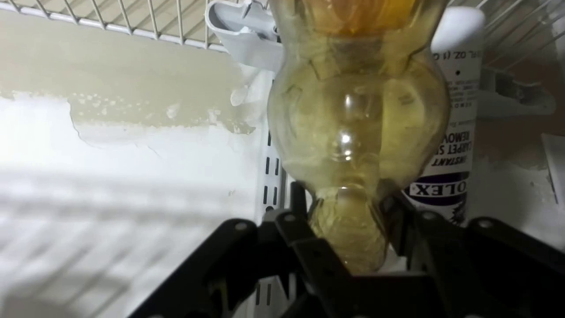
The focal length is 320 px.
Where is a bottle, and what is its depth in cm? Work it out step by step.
Location: (353, 119)
Endpoints: (272, 137), (442, 137)
Span in pixels = 442 − 272 = 170 px
Physical span ≈ 7.6 cm
Distance from the camera = focal length × physical span ÷ span in pixels = 320 × 7.6 ÷ 170 = 14.3 cm
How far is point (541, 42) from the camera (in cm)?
54.3
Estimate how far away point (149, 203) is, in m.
0.324
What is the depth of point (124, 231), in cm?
31.2
